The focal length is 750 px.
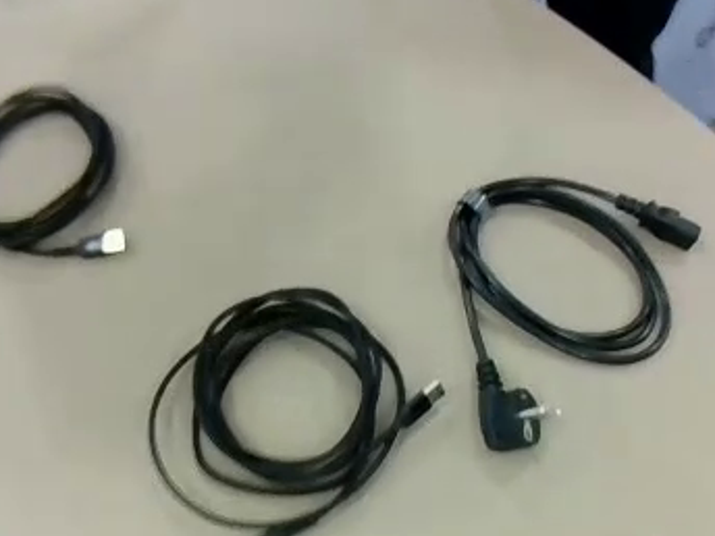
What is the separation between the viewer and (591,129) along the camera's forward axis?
1.837 feet

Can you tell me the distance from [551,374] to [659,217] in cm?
13.8

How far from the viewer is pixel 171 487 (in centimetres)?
45.4

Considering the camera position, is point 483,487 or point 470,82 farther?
point 470,82

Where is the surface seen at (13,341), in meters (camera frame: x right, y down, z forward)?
(-0.246, 0.046, 0.504)

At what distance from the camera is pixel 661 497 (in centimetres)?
43.9

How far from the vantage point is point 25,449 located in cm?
47.0

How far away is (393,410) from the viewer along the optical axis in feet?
1.540

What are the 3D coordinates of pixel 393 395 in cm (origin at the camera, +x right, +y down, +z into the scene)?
(2.3, 8.0, 47.4)

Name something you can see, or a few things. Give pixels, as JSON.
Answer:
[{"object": "cables", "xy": [279, 391]}]

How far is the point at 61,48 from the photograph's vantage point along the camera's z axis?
62.6cm

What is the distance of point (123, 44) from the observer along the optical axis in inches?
24.48

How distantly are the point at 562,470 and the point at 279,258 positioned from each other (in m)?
0.235

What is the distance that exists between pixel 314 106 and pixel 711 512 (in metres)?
0.407

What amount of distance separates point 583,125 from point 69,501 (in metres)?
0.457

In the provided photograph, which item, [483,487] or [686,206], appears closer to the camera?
[483,487]

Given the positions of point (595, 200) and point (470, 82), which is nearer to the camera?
point (595, 200)

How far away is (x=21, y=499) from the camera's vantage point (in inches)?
17.94
